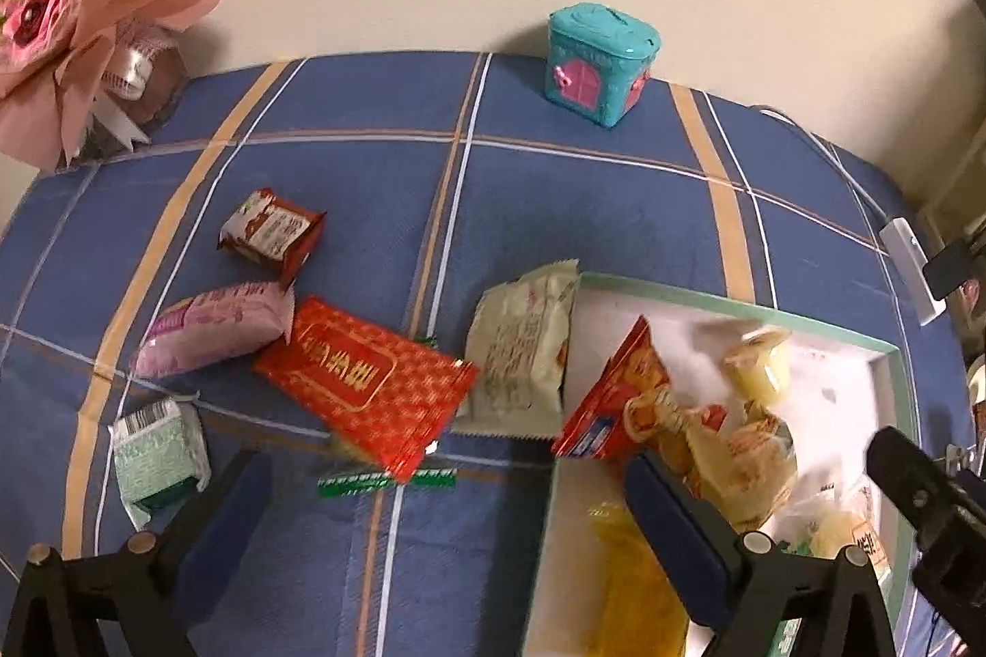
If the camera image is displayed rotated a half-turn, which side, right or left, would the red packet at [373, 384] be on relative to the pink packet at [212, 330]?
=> left
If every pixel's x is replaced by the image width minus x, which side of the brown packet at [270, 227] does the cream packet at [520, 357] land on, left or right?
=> left
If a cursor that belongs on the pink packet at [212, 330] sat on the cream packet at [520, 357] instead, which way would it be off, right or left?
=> right
